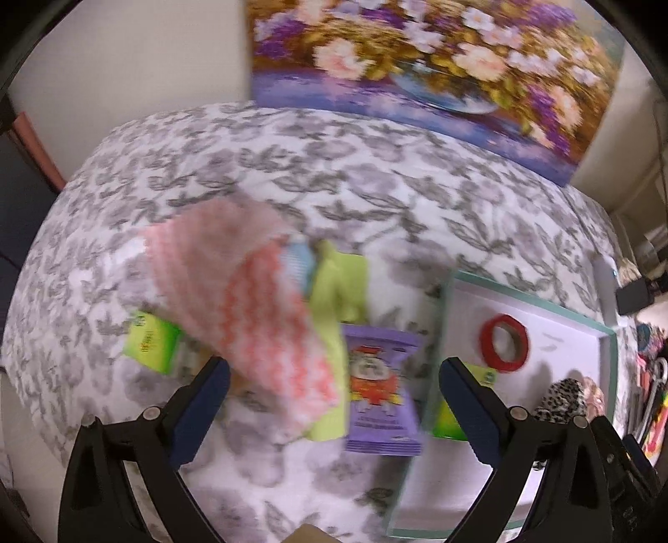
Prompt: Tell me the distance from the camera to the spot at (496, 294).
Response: It's roughly 8 in from the lens.

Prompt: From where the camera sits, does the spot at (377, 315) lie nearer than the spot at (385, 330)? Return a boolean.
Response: False

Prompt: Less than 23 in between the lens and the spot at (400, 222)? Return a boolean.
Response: True

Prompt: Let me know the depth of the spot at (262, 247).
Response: That's 6 in.

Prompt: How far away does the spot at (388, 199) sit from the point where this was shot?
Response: Maybe 11 in.

